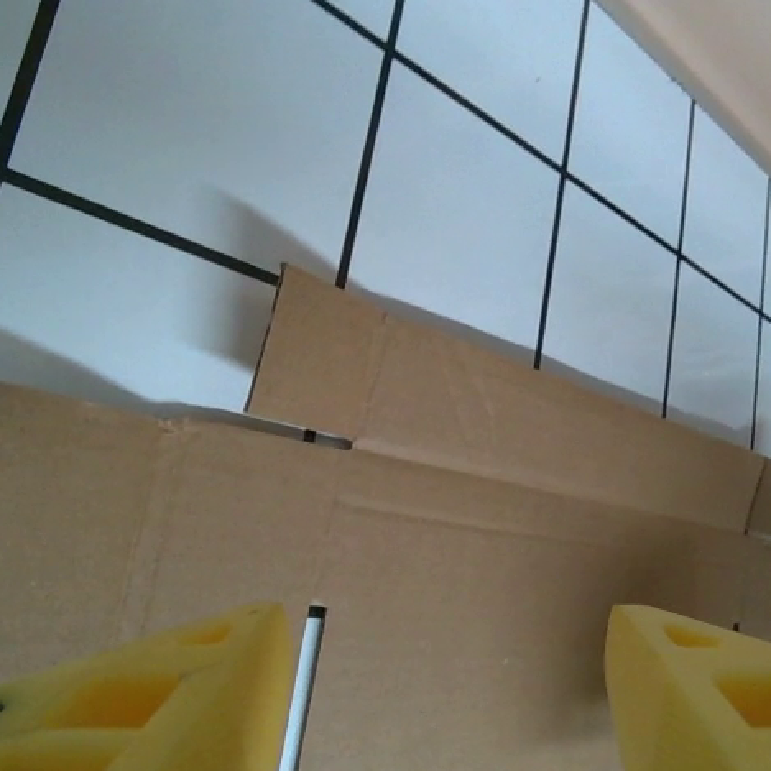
Query: Along the approach direction, how far is the bare cardboard at 420,395 past the fingertips? A rough figure will do.
Result: 15cm
Query: Report fingertip-to-box at 467,543 range. A rough figure will do.
Result: 16cm
